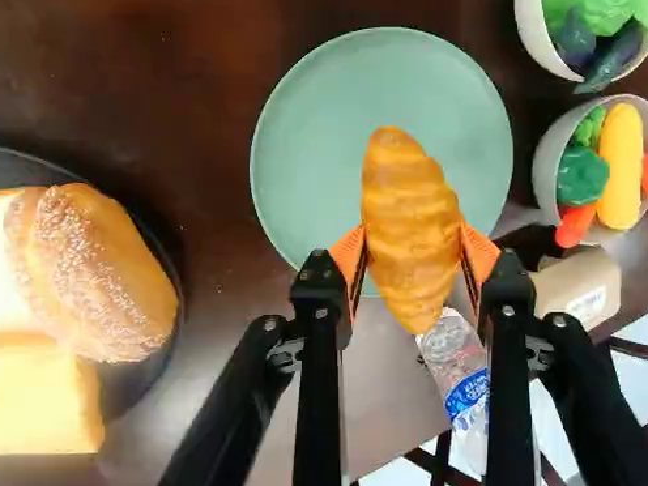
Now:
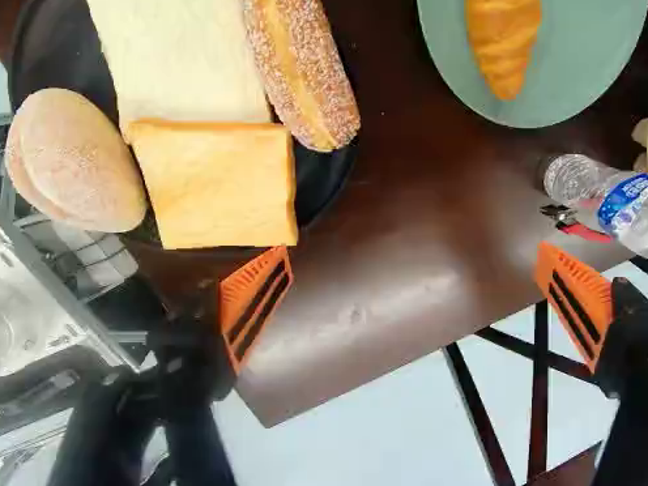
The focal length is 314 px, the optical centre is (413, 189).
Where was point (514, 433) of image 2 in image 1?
out of view
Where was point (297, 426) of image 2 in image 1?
out of view
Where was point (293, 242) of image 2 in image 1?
[93, 447]
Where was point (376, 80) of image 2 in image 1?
[210, 260]
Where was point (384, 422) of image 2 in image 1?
out of view
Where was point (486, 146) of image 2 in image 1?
hidden
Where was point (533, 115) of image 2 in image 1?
hidden
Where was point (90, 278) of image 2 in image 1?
out of view
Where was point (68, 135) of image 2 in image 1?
out of view
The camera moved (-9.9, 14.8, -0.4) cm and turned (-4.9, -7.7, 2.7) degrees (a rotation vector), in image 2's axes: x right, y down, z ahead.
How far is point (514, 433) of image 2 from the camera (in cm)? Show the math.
Same point in image 1: out of view, so can't triangulate
Depth by eye ≈ 168.3 cm
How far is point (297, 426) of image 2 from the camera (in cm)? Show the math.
Same point in image 1: out of view, so can't triangulate
Depth by eye ≈ 129.5 cm
